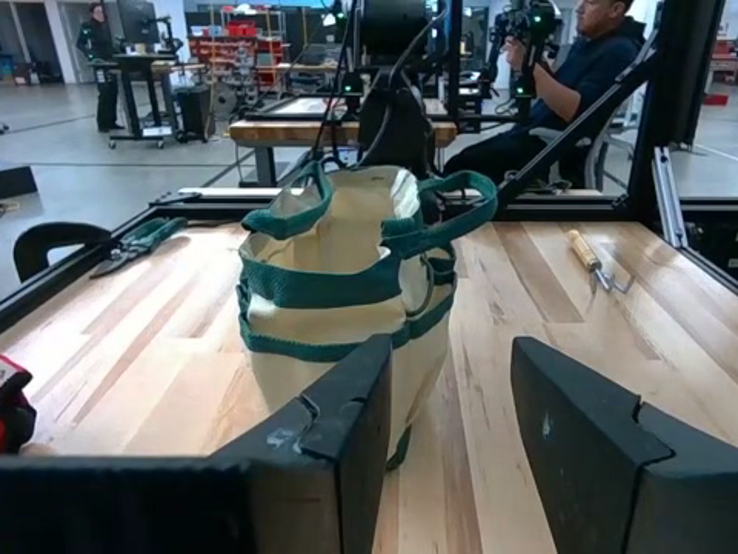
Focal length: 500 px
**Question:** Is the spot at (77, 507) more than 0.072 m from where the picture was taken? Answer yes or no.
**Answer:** No.

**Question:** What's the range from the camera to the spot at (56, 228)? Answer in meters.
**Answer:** Around 0.615 m.

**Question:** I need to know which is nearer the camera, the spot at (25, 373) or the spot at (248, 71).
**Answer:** The spot at (25, 373).

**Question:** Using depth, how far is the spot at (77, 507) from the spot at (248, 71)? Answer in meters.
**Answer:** Around 5.221 m.

